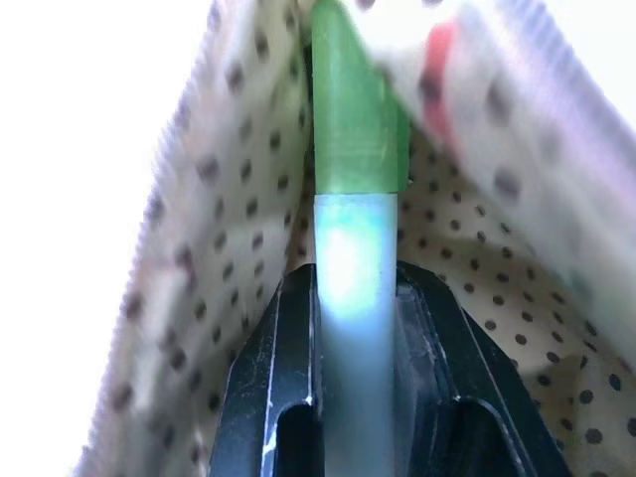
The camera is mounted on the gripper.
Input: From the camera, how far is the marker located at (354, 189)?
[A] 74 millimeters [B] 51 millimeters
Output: [A]
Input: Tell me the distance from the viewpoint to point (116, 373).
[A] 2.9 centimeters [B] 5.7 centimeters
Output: [B]
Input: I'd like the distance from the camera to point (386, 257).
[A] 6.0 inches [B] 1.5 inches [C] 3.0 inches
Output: [C]
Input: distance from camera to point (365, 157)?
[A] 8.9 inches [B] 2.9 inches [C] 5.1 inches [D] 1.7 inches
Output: [B]
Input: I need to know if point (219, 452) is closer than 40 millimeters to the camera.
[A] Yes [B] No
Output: [B]
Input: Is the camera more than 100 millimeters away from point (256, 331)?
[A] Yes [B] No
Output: [B]
